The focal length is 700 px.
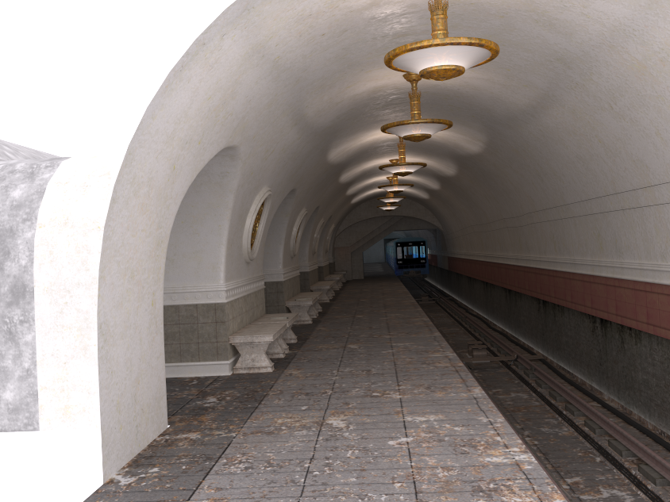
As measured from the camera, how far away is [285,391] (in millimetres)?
8188

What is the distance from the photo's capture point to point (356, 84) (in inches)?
380

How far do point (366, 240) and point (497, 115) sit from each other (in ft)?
79.4

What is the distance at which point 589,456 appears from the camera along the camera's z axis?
8.89 m

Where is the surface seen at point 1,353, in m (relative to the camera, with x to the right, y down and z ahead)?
(-3.25, 1.00, 6.89)

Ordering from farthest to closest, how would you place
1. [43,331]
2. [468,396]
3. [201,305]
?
[201,305], [468,396], [43,331]

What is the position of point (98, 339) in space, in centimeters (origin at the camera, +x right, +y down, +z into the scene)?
(-173, 64, 517)

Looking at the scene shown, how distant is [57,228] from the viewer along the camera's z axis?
6.95m

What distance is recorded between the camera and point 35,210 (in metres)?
7.04

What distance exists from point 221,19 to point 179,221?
4584 millimetres

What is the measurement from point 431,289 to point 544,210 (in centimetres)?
2417

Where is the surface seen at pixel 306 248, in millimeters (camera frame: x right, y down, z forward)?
(-859, -75, 21452)

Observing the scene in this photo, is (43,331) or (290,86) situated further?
(290,86)

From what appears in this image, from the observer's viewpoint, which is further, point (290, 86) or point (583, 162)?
point (583, 162)

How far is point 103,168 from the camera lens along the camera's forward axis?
292 inches

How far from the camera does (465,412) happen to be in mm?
6721

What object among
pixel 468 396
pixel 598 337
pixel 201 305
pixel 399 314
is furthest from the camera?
pixel 399 314

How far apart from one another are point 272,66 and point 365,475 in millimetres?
4004

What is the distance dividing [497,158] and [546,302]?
3392 mm

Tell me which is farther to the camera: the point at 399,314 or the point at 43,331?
the point at 399,314

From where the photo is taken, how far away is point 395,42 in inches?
320

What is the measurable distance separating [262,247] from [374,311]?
232 inches

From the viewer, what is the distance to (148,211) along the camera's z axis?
6.01 metres
